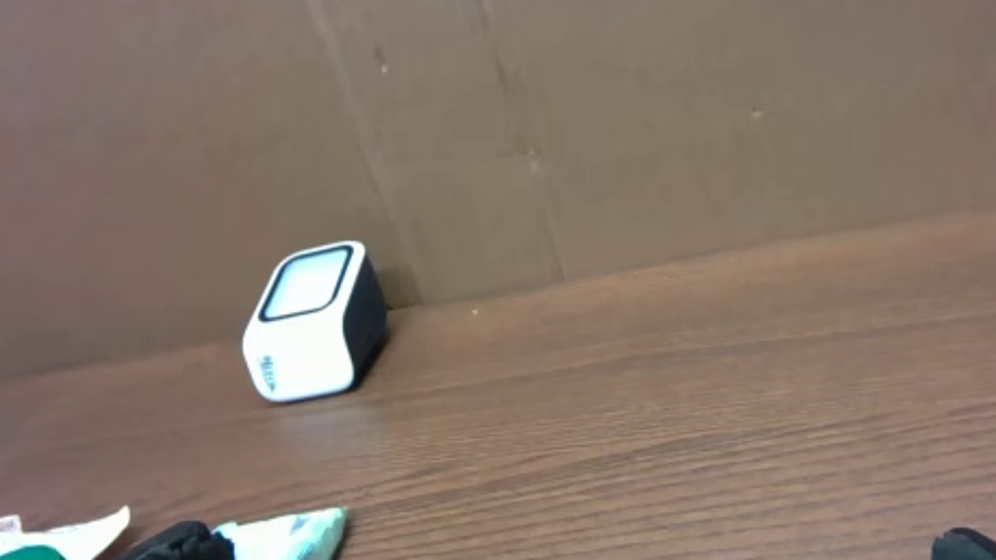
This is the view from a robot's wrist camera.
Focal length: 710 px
<question>In standard image coordinates, where y grows downward, which of the white barcode scanner at column 317, row 328 or the pale pouch at column 283, row 545 has the larger y value?</question>
<answer>The pale pouch.</answer>
<question>If the photo is revealed on screen with an upward wipe, which of the white barcode scanner at column 317, row 328 or the pale pouch at column 283, row 545 shows up first?</question>
<answer>The pale pouch.</answer>
<question>Is the claim 'the pale pouch at column 283, row 545 is nearer the camera than the white barcode scanner at column 317, row 328' false?</question>
<answer>No.</answer>
